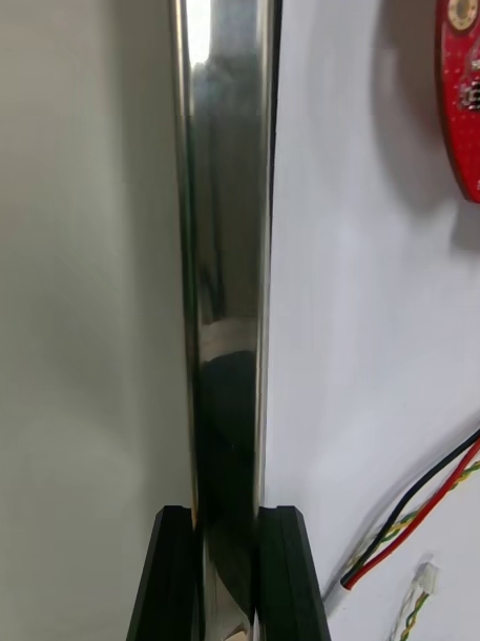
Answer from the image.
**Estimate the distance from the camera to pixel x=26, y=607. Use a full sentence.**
Pixel x=26, y=607 lies at roughly 12.0 centimeters from the camera.

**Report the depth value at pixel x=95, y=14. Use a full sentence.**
The camera's distance to pixel x=95, y=14 comes out to 7.2 centimeters.

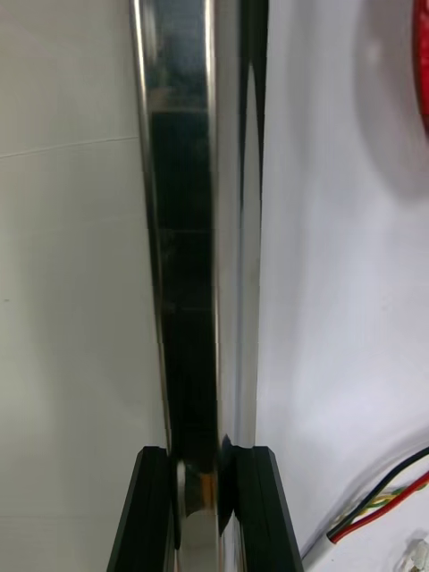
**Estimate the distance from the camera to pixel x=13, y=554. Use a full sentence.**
Pixel x=13, y=554 lies at roughly 13.9 centimeters from the camera.

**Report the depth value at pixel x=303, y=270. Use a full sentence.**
The camera's distance to pixel x=303, y=270 comes out to 9.1 centimeters.

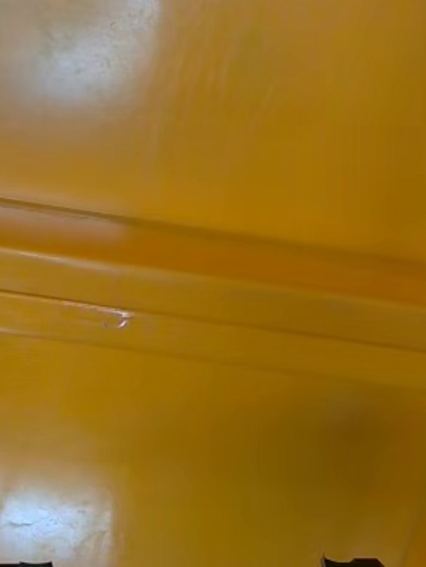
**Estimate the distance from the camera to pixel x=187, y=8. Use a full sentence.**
Pixel x=187, y=8 lies at roughly 23.3 centimeters from the camera.

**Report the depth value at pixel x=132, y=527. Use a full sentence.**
The camera's distance to pixel x=132, y=527 comes out to 28.9 centimeters.

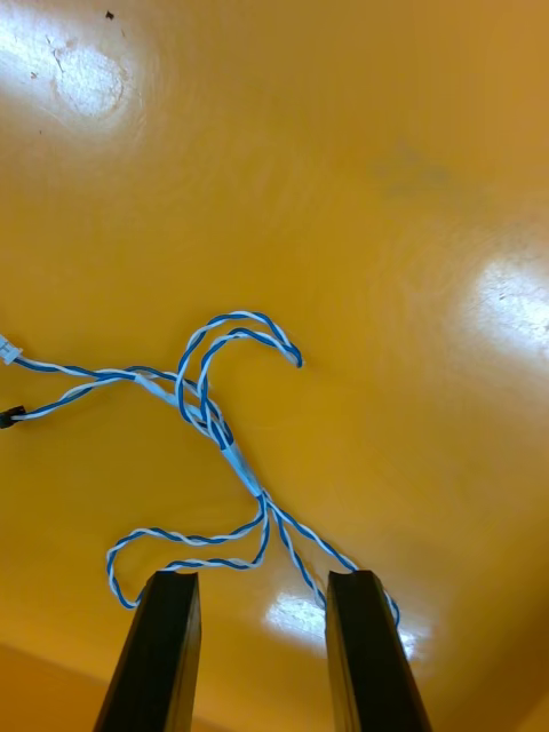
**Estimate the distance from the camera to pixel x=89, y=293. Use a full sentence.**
Pixel x=89, y=293 lies at roughly 13.1 centimeters from the camera.

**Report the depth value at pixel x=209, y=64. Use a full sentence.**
The camera's distance to pixel x=209, y=64 comes out to 11.6 centimeters.

